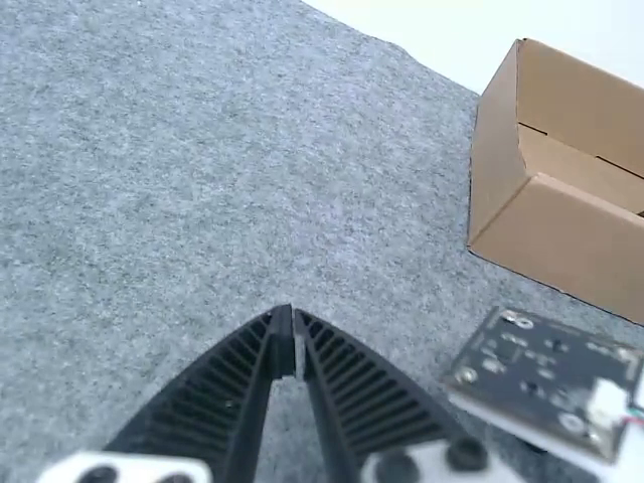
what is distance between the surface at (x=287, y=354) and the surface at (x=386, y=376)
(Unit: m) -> 0.031 metres.
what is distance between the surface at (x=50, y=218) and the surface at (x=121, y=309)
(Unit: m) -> 0.059 metres.
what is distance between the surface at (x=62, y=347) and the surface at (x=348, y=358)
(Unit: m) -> 0.135 metres.
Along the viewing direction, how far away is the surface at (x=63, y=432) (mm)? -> 166 millimetres.
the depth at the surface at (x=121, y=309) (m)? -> 0.200 metres.
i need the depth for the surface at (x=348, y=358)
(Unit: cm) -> 10.7 centimetres.
